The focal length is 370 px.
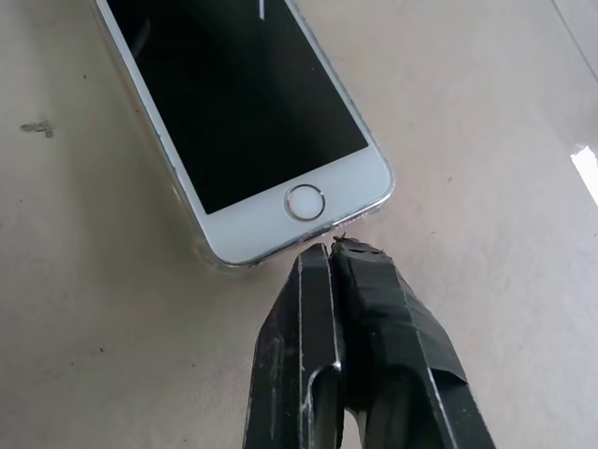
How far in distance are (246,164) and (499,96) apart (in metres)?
0.109

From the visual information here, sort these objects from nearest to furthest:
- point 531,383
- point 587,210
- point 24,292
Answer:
point 24,292 → point 531,383 → point 587,210

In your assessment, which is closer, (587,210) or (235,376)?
(235,376)

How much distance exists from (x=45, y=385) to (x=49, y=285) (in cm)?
2.5

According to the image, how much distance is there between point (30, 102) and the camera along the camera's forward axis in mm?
106

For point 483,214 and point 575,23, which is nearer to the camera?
point 483,214

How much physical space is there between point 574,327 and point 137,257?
145mm

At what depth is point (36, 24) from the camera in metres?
0.111

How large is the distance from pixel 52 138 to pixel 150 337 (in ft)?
0.208

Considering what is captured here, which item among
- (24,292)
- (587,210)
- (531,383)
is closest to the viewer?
(24,292)

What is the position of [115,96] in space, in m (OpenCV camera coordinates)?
(-0.054, -0.038, 0.110)

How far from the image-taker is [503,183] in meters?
0.134

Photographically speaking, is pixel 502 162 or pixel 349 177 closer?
pixel 349 177

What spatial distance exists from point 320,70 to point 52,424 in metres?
0.121

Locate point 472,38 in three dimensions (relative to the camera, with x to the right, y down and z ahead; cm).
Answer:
(7.2, -7.5, 14.8)

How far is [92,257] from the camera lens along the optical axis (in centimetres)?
9.9

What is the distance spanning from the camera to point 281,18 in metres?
0.117

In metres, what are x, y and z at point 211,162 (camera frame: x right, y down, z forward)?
(-0.022, -0.017, 0.099)

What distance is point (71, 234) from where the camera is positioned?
10.0cm

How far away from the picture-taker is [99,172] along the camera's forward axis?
10.5 cm

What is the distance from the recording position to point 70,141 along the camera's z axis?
0.346 feet

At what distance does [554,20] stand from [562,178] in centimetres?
7.6

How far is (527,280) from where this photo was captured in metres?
0.128
